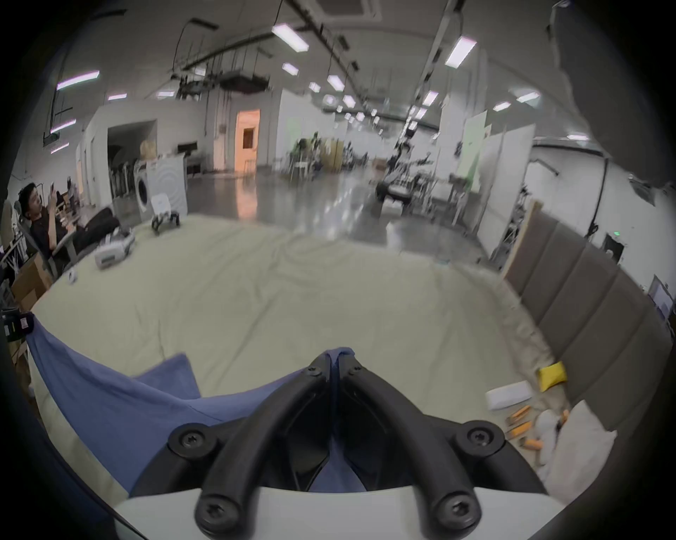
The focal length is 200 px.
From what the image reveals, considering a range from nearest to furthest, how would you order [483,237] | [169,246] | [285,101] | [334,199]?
1. [169,246]
2. [483,237]
3. [334,199]
4. [285,101]

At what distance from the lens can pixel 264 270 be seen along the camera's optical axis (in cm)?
57.1

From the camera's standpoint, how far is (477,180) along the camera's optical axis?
8.401ft

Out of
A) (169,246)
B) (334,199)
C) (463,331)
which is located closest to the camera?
(463,331)

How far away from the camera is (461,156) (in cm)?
305.0

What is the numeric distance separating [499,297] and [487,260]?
6.414 feet

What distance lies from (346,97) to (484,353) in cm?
767.7

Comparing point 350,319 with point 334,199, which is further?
point 334,199

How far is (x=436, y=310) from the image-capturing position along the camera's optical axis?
0.51 meters

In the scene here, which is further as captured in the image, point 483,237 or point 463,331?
point 483,237

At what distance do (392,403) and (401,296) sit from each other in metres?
0.51

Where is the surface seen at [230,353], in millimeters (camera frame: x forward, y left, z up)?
(331, 208, -161)

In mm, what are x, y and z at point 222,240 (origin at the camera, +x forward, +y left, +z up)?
(701, 457, 117)

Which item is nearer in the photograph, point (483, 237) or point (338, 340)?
point (338, 340)

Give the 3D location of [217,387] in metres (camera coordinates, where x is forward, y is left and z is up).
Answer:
(0.266, 0.209, -0.203)

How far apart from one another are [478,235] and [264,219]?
3.13 metres

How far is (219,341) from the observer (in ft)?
1.14

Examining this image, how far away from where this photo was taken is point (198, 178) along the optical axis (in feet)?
17.24

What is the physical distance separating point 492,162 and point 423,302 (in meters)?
3.25

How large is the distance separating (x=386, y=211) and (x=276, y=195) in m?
2.05

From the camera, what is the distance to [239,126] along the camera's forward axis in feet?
17.47

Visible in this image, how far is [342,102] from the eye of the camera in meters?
5.23

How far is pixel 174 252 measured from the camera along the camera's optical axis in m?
0.59
